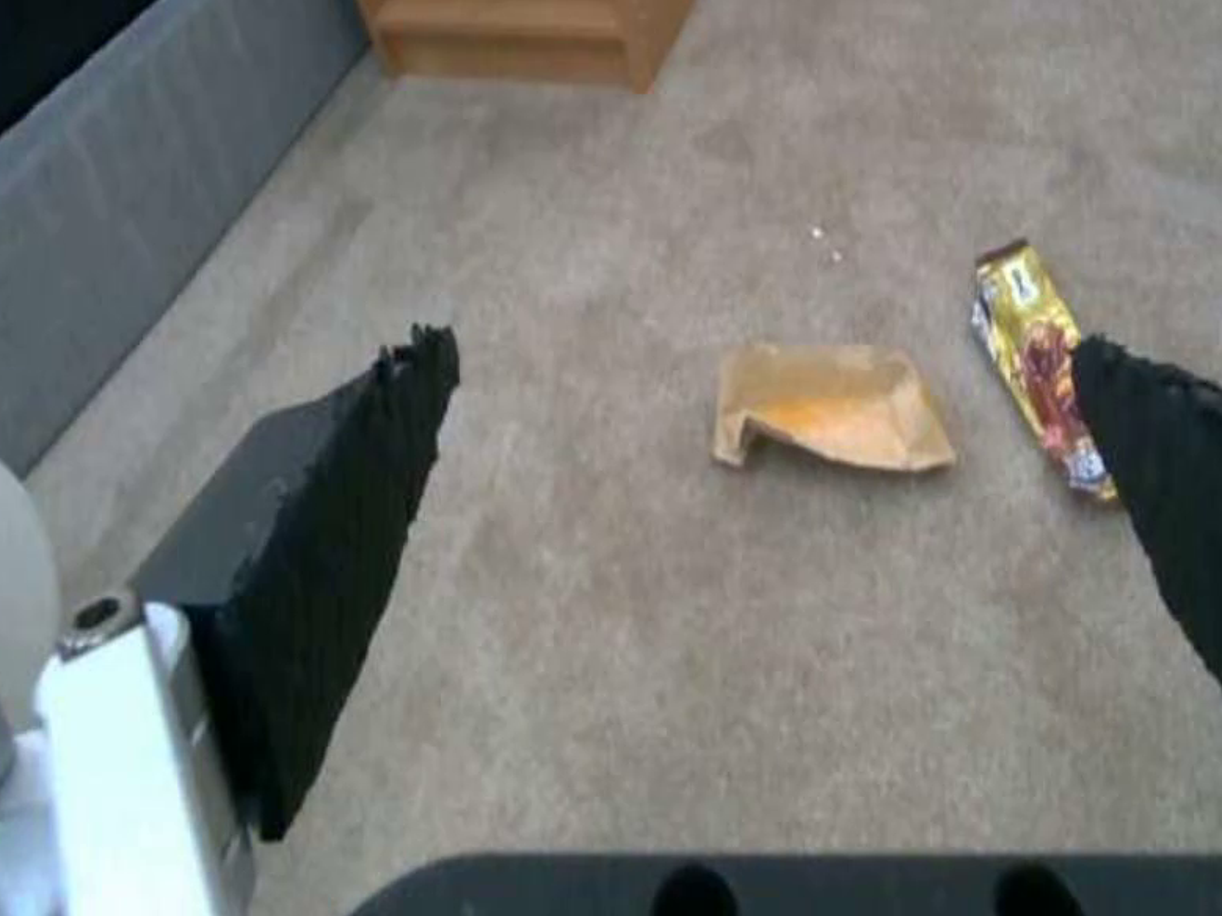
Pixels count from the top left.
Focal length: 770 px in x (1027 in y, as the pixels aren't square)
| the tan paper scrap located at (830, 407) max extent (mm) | 164 |
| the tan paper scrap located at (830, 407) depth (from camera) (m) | 0.566 |
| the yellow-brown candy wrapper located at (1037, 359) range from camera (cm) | 60.3 |
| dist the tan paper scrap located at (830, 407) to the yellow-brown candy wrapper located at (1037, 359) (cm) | 17.5 |
